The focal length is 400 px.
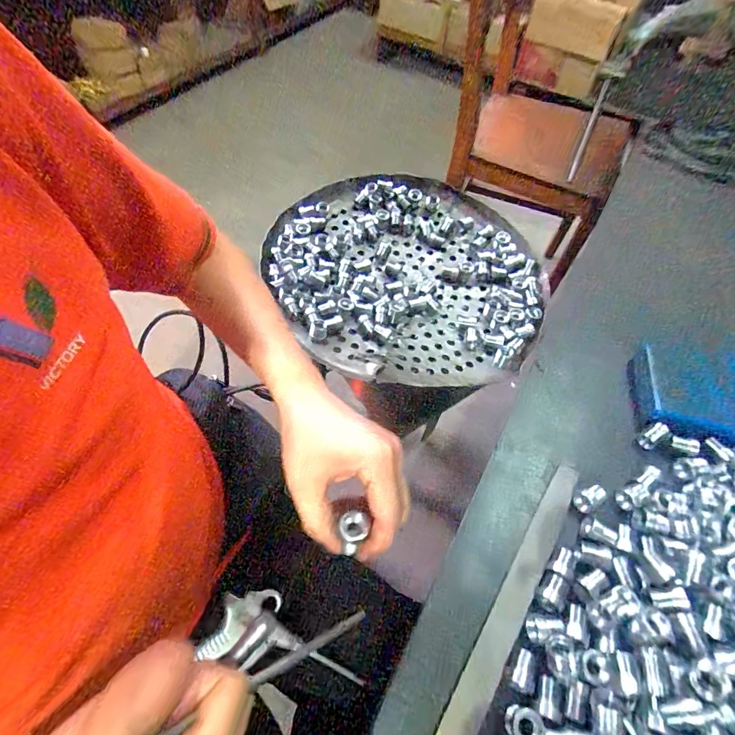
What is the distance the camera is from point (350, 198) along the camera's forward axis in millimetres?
630

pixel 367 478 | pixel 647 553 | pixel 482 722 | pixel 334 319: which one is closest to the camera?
pixel 367 478

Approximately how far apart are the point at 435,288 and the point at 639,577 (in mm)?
393

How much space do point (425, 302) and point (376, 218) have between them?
0.166 metres

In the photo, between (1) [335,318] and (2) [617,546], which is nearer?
(2) [617,546]

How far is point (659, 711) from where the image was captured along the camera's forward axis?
0.876 ft

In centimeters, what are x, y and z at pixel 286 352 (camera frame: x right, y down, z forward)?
(-6.2, -1.3, 30.6)

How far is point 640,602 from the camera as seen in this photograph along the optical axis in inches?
12.14

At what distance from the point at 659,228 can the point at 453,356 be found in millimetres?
320

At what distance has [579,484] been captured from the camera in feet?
1.225

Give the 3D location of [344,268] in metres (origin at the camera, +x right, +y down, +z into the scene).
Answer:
(-0.031, -0.140, 0.553)

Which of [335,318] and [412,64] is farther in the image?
[335,318]

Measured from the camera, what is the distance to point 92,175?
0.793ft

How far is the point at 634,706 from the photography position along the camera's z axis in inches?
10.79

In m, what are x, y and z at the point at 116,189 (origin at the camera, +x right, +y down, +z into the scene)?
(-0.157, -0.113, 0.250)

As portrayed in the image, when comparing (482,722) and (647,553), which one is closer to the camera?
(482,722)

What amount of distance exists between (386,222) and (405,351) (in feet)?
0.753

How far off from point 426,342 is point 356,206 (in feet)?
0.868

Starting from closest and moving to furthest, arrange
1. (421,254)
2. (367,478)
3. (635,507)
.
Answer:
(367,478)
(635,507)
(421,254)

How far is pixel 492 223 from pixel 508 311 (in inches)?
7.03

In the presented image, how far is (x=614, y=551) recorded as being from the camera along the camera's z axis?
0.331 metres

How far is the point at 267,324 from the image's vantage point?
317mm

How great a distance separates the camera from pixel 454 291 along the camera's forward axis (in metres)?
0.575
